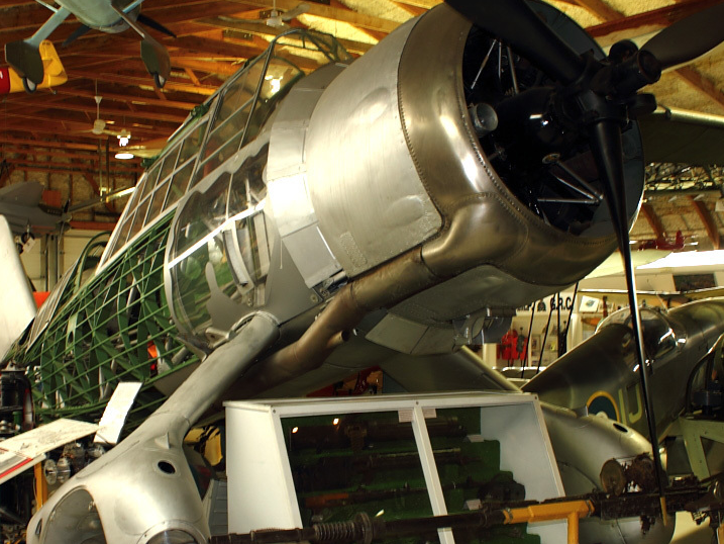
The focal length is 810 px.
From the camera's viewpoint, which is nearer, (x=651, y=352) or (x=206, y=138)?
(x=206, y=138)

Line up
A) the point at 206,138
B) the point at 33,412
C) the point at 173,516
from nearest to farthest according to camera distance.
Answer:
the point at 173,516 < the point at 206,138 < the point at 33,412

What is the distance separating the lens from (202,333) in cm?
440

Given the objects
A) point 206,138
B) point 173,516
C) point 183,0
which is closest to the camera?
point 173,516

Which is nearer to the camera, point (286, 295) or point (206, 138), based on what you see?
point (286, 295)

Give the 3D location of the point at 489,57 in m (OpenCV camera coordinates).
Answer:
(0.55, -0.93, 3.58)

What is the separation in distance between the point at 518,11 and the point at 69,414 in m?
4.12

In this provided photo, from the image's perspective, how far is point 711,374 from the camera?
5535 millimetres

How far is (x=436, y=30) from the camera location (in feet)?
11.3

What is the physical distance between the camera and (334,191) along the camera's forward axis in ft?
11.8

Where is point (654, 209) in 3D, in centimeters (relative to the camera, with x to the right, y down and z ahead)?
(893, -188, 2526)

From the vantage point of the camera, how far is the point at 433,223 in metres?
3.32

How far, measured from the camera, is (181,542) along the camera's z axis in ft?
10.2

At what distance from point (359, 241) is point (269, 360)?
0.94 m

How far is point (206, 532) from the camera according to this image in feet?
10.5

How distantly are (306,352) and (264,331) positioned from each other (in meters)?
0.28

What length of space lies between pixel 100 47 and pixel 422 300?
41.2 ft

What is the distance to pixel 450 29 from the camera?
3.41m

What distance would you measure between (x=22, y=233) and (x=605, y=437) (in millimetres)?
21851

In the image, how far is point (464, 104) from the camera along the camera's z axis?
3212 millimetres

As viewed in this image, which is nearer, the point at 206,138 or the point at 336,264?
the point at 336,264

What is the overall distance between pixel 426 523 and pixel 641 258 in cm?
1383

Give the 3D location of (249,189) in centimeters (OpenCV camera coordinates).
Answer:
(-57, -41, 409)
